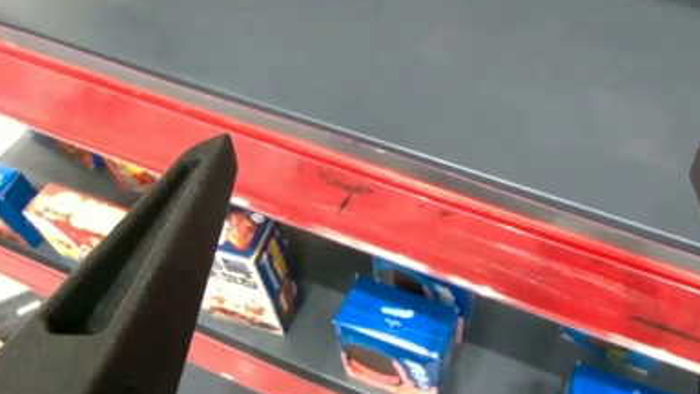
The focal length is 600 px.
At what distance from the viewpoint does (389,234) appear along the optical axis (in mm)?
260

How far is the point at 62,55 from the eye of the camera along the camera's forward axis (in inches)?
11.41

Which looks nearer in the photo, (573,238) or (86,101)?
(573,238)

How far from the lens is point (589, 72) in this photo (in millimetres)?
237

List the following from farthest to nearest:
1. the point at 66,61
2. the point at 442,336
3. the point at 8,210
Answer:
the point at 8,210
the point at 442,336
the point at 66,61

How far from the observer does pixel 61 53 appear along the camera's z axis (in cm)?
29.0

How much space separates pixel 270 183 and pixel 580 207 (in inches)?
5.36

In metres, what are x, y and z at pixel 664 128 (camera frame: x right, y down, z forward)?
(0.122, -0.026, 0.217)

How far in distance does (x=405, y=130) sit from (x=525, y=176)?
1.98 inches

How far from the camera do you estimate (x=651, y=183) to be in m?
0.206

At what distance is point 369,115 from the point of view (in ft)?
0.787

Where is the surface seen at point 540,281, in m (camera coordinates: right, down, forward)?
(0.077, 0.034, 0.235)

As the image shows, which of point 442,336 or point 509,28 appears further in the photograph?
point 442,336

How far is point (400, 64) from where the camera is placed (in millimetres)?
252

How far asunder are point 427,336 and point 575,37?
11.47 inches

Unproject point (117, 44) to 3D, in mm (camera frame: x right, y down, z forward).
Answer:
(-104, -69, 282)

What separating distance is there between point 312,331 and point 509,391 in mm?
194

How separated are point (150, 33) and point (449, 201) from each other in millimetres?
159

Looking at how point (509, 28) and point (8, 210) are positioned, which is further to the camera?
point (8, 210)

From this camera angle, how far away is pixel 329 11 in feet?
0.903

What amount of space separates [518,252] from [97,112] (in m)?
0.210

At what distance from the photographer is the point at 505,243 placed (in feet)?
0.758

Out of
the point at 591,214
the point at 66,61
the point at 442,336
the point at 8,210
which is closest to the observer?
the point at 591,214
